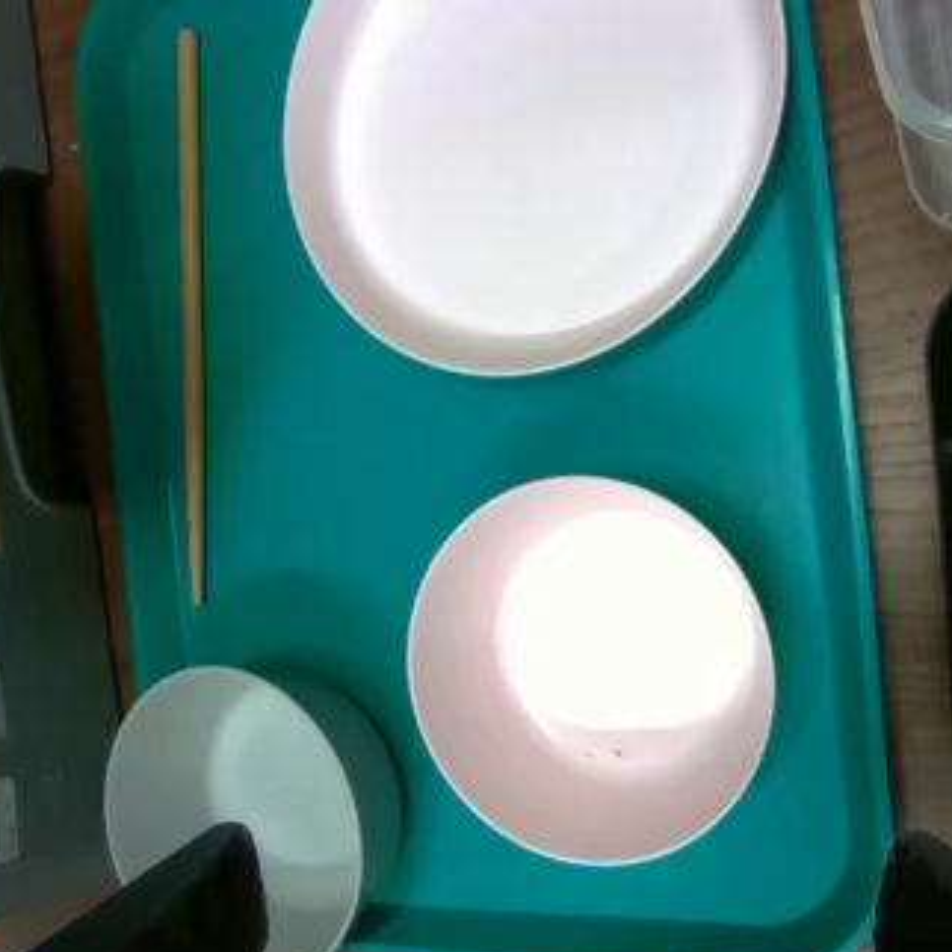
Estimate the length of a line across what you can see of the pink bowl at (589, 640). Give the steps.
Real size: about 12.3 cm
Edge pixels: (591, 480), (591, 864)
Size in the image = 864 - 480 = 384 px
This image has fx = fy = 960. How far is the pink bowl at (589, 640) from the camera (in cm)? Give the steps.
Depth = focal length * real size / size in the image = 960 * 12.3 / 384 = 30.8 cm
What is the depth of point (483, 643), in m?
0.341
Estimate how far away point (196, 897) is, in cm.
7.9
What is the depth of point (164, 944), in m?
0.073
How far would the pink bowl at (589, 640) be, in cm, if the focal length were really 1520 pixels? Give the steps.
Depth = focal length * real size / size in the image = 1520 * 12.3 / 384 = 48.7 cm
